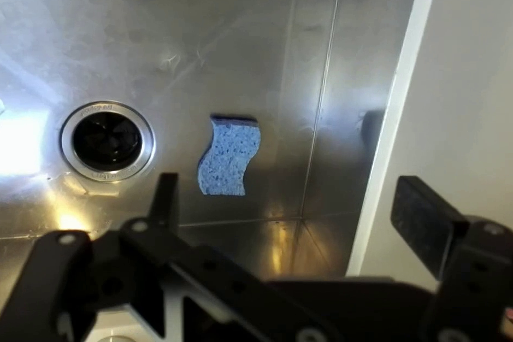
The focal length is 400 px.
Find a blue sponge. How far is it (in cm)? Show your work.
Pixel: (230, 159)
Edges: (218, 195), (238, 116)
Span in pixels = √((238 − 218)² + (195 − 116)²) = 81 px
Real span ≈ 11.6 cm
Depth = focal length × real span ÷ span in pixels = 400 × 11.6 ÷ 81 = 57.3 cm
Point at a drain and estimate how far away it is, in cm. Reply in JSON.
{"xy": [107, 139], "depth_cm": 52.0}
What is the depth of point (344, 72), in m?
0.486
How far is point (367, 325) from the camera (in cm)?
8.3
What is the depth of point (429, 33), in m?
0.335
